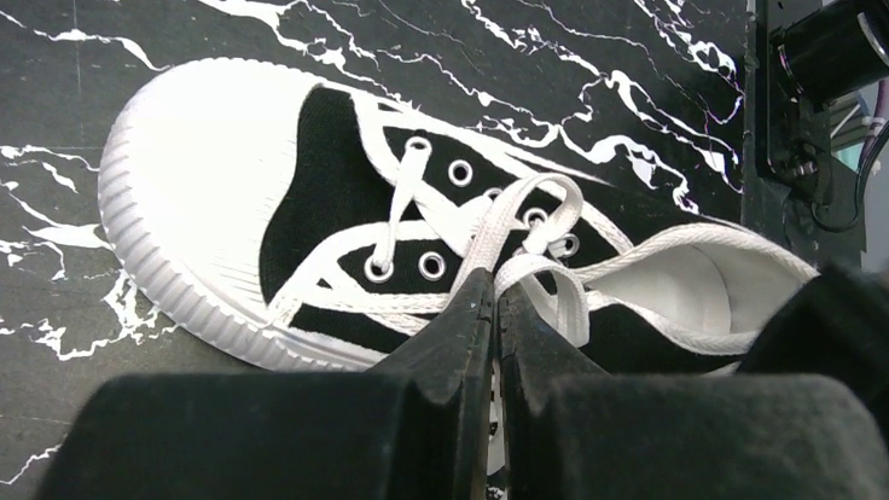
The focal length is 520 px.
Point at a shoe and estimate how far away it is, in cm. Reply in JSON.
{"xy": [307, 205], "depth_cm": 15.2}
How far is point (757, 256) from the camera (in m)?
0.193
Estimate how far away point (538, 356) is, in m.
0.085
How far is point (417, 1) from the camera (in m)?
0.240
